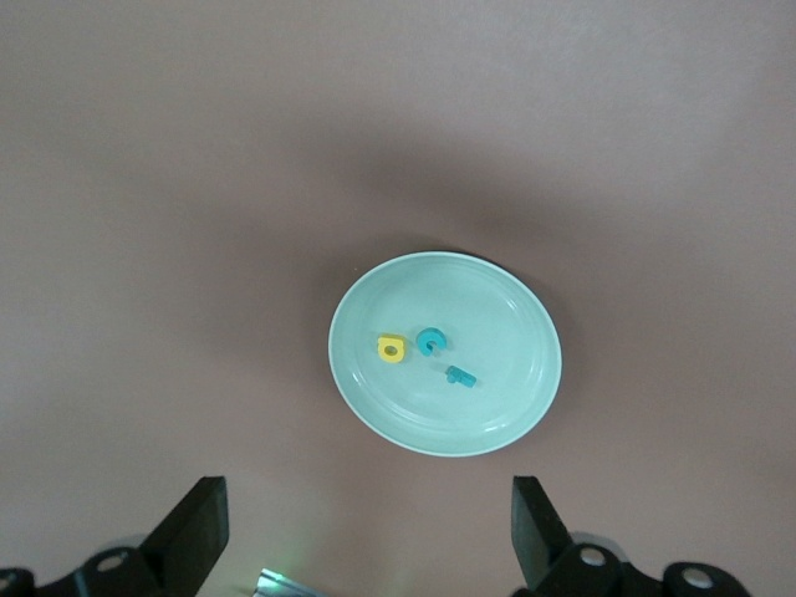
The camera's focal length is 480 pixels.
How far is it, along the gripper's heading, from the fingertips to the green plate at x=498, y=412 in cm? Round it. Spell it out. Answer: Twenty-seven centimetres.
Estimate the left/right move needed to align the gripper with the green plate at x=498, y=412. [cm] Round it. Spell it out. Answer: Ten centimetres right.
